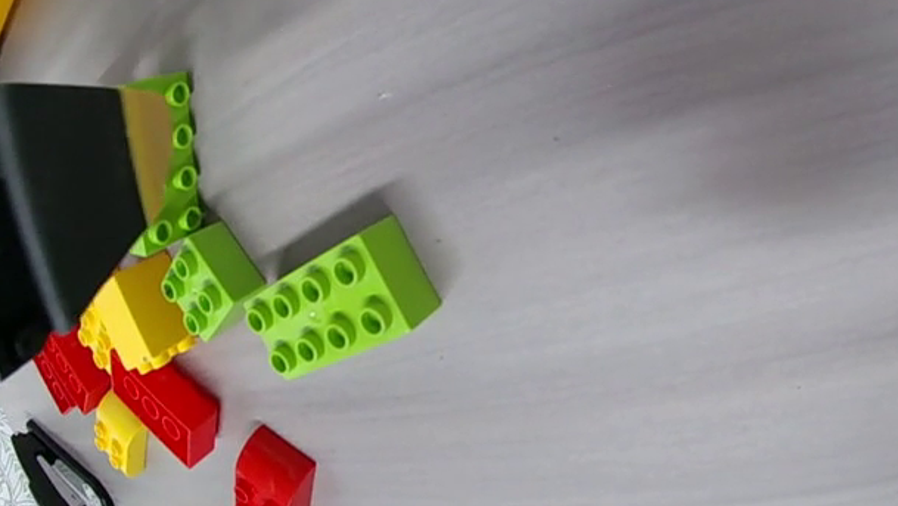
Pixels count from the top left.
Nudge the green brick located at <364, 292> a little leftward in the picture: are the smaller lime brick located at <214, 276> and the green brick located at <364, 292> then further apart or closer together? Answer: closer together
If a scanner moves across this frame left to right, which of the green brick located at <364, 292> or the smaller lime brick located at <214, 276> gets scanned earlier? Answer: the smaller lime brick
